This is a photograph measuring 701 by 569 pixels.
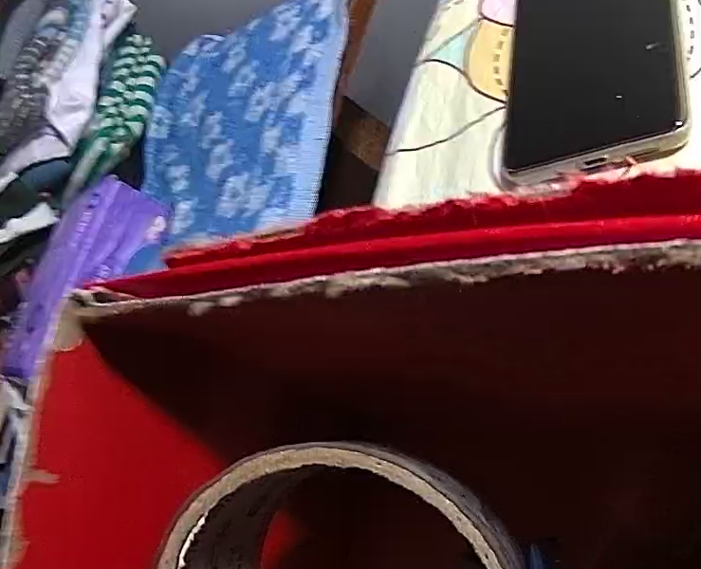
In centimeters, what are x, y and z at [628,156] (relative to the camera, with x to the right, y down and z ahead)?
(8.5, -4.2, 20.9)

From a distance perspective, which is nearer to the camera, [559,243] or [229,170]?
[559,243]

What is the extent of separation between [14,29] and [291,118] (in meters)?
0.26

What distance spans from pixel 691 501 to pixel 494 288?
0.10 meters

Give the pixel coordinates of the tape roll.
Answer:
[358,460]

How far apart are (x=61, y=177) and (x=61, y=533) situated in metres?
0.38

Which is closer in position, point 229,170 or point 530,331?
point 530,331

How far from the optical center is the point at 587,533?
0.17 meters

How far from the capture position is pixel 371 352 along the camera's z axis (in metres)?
0.14

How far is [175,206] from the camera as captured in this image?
46.1 cm

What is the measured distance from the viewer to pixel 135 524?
179 millimetres

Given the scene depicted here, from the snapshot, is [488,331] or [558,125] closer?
[488,331]

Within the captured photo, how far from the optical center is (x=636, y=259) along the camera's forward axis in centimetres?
6.7

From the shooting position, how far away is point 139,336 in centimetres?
17.8

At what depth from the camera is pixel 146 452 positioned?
0.18 m

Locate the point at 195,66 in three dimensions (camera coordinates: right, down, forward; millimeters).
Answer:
(-127, -171, 536)

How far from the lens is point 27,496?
158 millimetres
